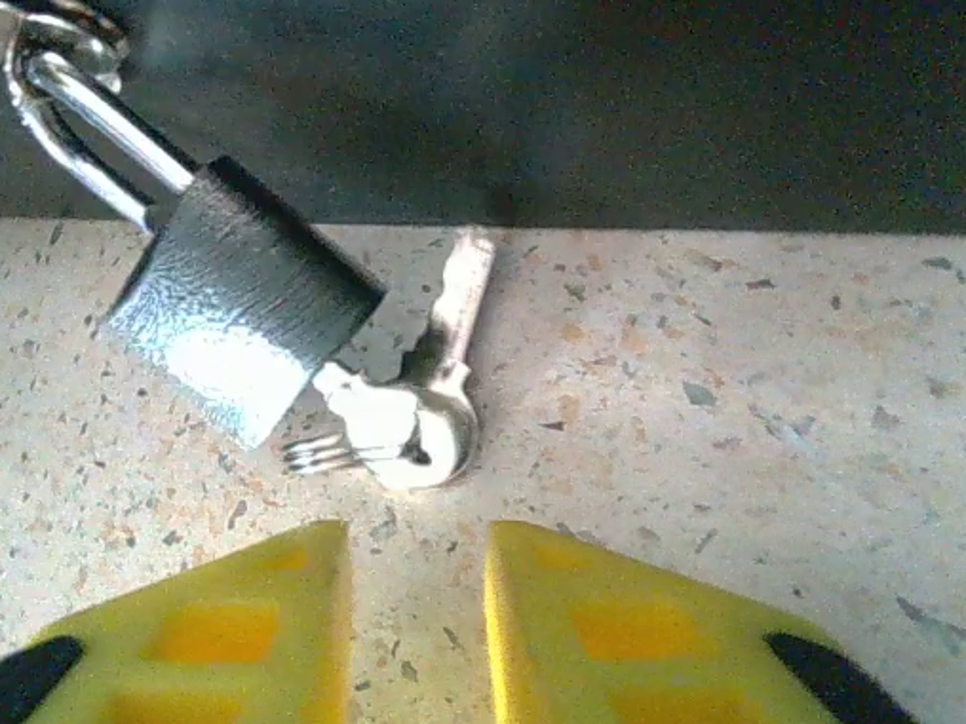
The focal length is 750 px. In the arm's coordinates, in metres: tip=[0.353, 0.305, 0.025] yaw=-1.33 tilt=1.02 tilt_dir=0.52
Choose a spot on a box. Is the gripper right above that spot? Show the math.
Box: at (596, 12)
Going straight down, the gripper lands at: (457, 574)
Offset right in the image ~ 0.035 m
Offset up in the image ~ 0.044 m
Image right, in the arm's axes = (cos(yaw), sin(yaw)) = (cos(-1.33), sin(-1.33)) = (0.238, -0.971)
Image up, in the arm's axes = (-sin(yaw), cos(yaw)) = (0.971, 0.238)
Move = offset right * image right + offset up * image up = 0.035 * (0.238, -0.971) + 0.044 * (0.971, 0.238) = (0.051, -0.024) m
Goal = tip + move = (0.353, 0.305) + (0.051, -0.024) = (0.404, 0.281) m
Length of the move = sqrt(0.051**2 + (-0.024)**2) = 0.056 m
Lined up (within 0.02 m)? 0.056 >= 0.02, so no
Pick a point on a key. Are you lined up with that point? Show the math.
Key: at (417, 432)
Going straight down, the gripper lands at: (457, 574)
Offset right in the image ~ -0.002 m
Offset up in the image ~ 0.018 m
Image right, in the arm's axes = (cos(yaw), sin(yaw)) = (cos(-1.33), sin(-1.33)) = (0.238, -0.971)
Image up, in the arm's axes = (-sin(yaw), cos(yaw)) = (0.971, 0.238)
Move = offset right * image right + offset up * image up = -0.002 * (0.238, -0.971) + 0.018 * (0.971, 0.238) = (0.017, 0.006) m
Goal = tip + move = (0.353, 0.305) + (0.017, 0.006) = (0.370, 0.311) m
Length of the move = sqrt(0.017**2 + 0.006**2) = 0.018 m
Lined up (within 0.02 m)? 0.018 < 0.02, so yes
